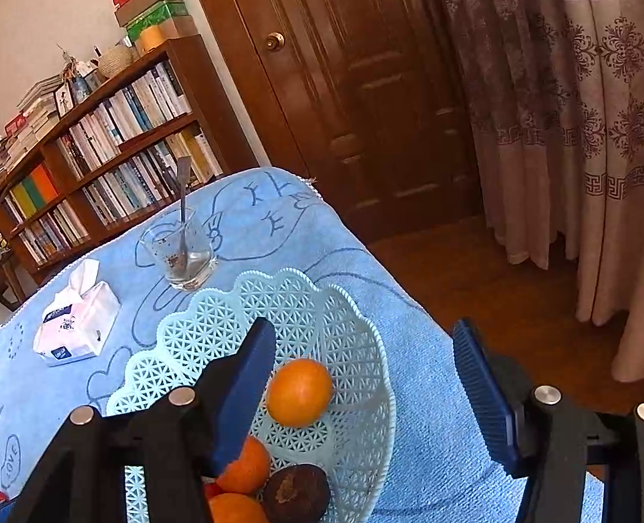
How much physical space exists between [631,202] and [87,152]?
181.8cm

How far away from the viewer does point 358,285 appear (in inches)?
10.22

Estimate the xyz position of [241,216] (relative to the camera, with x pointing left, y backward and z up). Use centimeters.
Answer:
(10.5, -46.5, 5.7)

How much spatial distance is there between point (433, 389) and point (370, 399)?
34 mm

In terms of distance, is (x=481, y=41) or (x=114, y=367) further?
(x=481, y=41)

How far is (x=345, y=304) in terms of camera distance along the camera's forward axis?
0.197 meters

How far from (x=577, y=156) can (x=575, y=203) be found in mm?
151

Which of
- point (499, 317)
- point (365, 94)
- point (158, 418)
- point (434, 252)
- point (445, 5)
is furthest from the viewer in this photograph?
point (434, 252)

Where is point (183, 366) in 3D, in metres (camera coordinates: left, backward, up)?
(0.109, -0.262, -0.083)

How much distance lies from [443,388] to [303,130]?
4.205 feet

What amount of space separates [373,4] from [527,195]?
2.673 ft

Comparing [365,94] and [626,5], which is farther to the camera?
[365,94]

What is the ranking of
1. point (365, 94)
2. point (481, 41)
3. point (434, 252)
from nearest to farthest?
point (481, 41) → point (365, 94) → point (434, 252)

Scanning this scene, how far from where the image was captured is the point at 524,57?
2.158 feet

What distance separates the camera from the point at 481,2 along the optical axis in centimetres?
63.6

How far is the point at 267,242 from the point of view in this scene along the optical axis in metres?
0.393

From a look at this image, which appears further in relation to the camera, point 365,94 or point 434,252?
point 434,252

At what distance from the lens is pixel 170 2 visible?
36.92 inches

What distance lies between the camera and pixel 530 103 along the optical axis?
726mm

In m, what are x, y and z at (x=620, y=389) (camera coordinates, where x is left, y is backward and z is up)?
(-0.719, -0.629, -0.341)

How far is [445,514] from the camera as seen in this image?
131 mm

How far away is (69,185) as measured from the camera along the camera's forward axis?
131.7cm

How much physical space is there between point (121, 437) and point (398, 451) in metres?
0.140
